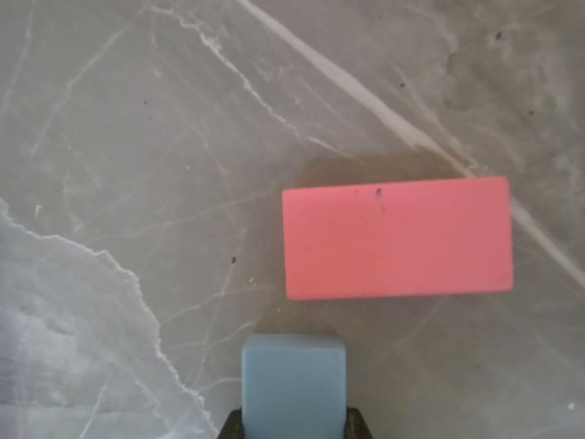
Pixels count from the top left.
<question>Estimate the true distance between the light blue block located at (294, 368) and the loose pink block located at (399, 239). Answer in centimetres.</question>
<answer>4.2</answer>
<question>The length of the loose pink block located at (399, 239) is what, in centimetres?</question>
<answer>5.9</answer>
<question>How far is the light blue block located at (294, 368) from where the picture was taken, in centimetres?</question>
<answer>8.3</answer>
